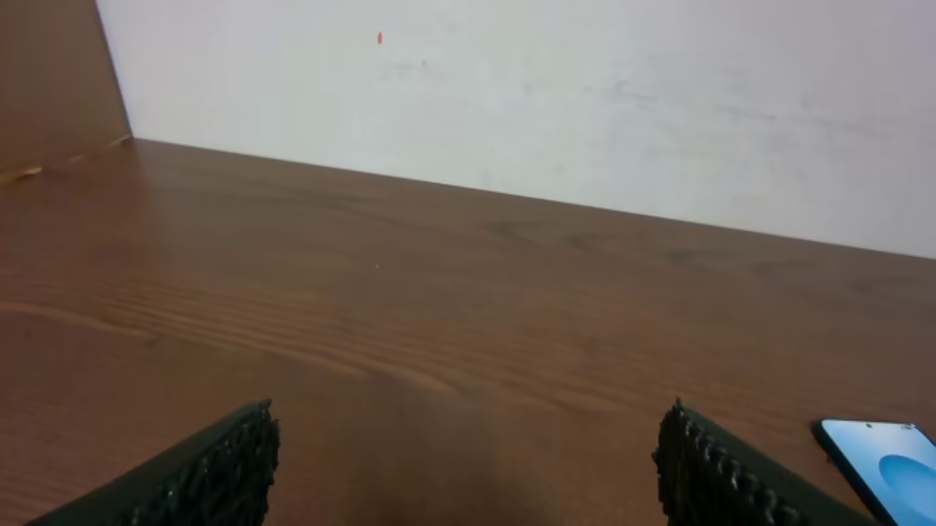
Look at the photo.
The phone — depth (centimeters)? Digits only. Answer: 30.3
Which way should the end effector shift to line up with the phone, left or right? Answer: right
